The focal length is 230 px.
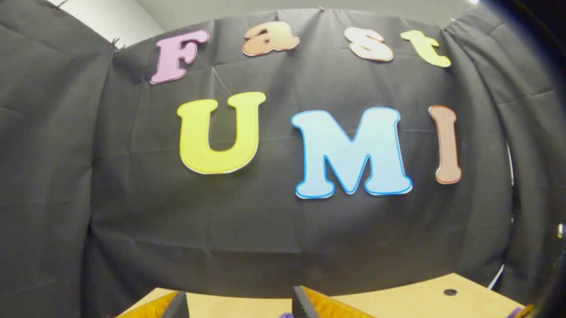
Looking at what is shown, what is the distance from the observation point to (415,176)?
72.3 cm

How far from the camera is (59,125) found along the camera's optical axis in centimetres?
66.2

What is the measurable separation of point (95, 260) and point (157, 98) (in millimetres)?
964

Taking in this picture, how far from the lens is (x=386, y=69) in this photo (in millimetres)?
802

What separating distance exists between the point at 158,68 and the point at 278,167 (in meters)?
0.88

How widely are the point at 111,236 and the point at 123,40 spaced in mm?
1697

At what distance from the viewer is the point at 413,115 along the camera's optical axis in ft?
2.50

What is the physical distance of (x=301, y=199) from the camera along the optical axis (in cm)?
72.8

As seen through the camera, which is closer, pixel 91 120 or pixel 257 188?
pixel 257 188

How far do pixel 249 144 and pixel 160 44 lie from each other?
0.94 metres

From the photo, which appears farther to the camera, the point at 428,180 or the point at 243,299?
the point at 428,180

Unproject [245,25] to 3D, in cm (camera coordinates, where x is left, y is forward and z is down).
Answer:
(15.1, 99.8, -81.1)

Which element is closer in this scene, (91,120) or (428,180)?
(428,180)

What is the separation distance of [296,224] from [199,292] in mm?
474

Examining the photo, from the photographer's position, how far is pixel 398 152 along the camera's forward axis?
28.79 inches

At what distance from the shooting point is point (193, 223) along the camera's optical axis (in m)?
0.73

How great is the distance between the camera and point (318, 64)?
0.86 meters

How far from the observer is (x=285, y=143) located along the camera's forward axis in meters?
0.79

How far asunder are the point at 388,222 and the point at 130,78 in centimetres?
142.9

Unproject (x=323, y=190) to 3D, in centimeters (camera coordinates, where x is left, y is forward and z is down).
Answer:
(-13.2, 72.3, 11.1)

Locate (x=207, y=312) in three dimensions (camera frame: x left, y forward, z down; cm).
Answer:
(20.1, 49.1, 50.9)
